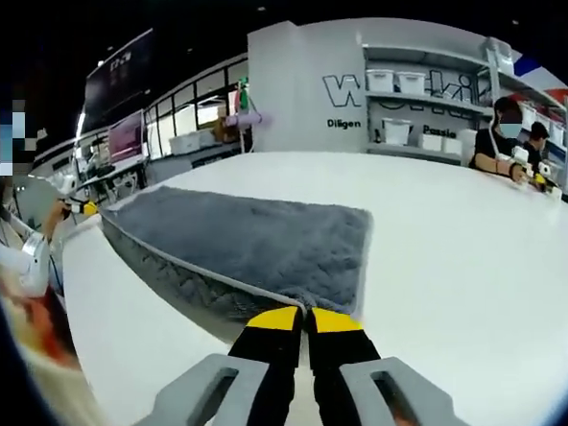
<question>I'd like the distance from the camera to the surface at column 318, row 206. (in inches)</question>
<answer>14.8 in</answer>
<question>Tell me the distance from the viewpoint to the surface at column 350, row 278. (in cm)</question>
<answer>20.3 cm</answer>
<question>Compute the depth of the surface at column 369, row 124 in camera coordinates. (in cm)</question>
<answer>228.4 cm</answer>
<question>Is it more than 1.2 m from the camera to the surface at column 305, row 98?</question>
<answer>Yes</answer>
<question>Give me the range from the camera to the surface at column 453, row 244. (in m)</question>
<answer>0.225 m</answer>
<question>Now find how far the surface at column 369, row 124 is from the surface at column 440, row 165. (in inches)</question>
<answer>72.5 in</answer>
